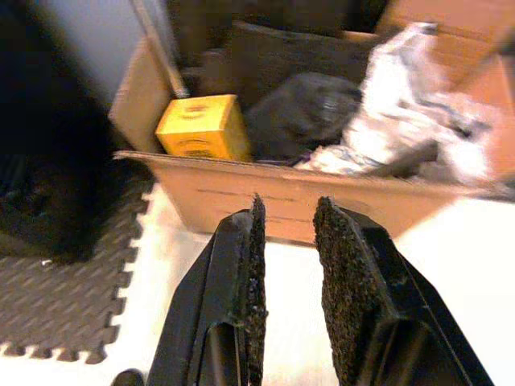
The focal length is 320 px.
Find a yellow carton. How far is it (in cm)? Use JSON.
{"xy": [202, 129], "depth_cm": 42.8}
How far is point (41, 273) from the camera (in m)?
0.676
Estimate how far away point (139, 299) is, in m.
0.672
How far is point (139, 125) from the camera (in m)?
0.430
